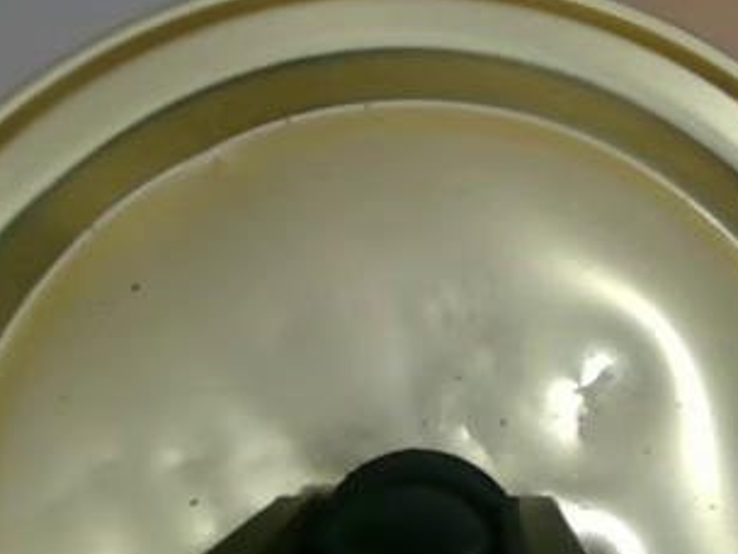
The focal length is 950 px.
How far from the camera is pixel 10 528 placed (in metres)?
0.15

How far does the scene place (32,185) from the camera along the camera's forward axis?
145mm

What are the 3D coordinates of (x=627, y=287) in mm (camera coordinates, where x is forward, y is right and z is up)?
(143, 40, -2)

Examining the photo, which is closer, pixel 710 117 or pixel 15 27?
pixel 710 117

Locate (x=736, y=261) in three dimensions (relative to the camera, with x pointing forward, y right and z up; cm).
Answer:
(13.9, 5.7, 0.2)

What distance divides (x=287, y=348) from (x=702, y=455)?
0.07 meters

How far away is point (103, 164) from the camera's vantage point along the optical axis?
14.7cm

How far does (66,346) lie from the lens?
15.0cm

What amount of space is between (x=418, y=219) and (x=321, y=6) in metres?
0.04

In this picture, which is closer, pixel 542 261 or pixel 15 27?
pixel 542 261

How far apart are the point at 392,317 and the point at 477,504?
39 millimetres

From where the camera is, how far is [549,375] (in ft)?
0.47

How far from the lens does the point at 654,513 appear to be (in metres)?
0.14

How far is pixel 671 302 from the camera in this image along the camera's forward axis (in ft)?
0.47

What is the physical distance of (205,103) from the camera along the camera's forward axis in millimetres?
147

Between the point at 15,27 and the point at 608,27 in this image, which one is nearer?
the point at 608,27

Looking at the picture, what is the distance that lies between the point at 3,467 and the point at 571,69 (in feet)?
0.34

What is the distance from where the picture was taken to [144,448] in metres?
0.15

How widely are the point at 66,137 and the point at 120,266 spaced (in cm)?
2.0

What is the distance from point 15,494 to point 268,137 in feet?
0.21

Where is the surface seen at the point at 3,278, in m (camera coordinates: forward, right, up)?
(0.147, -0.052, 0.000)
